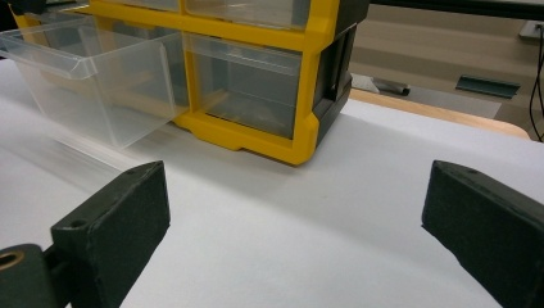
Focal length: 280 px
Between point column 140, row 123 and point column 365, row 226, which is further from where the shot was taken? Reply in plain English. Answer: Point column 140, row 123, I'd say.
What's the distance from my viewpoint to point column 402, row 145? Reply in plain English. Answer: Roughly 0.307 metres from the viewpoint.
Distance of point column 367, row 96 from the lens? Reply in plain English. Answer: Close to 0.465 metres.
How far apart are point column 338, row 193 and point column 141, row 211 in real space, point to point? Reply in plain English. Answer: 0.190 metres or so.
